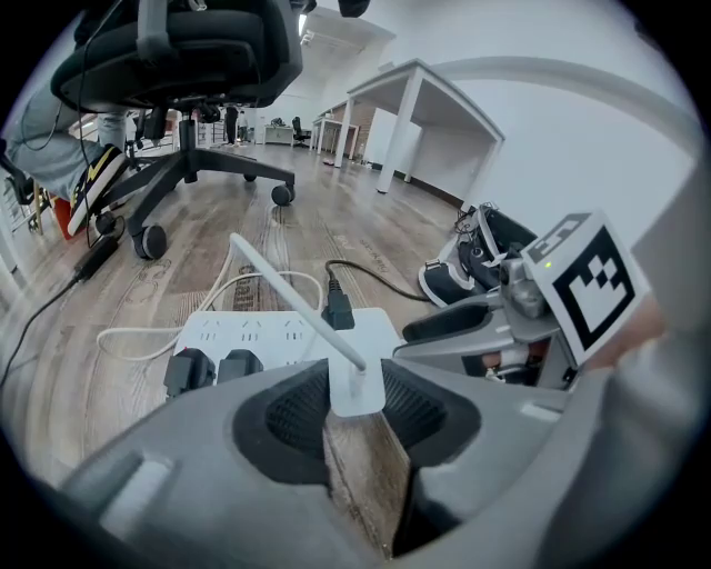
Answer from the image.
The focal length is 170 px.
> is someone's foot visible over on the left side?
Yes, in a dark shoe with a yellow stripe.
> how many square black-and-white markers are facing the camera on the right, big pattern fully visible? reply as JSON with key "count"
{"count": 1}
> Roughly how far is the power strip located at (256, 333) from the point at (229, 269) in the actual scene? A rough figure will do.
~16 cm
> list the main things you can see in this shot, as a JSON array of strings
["gripper", "power strip", "plugs", "cables", "office chair", "desk", "shoes", "fiducial marker", "wood-look floor"]
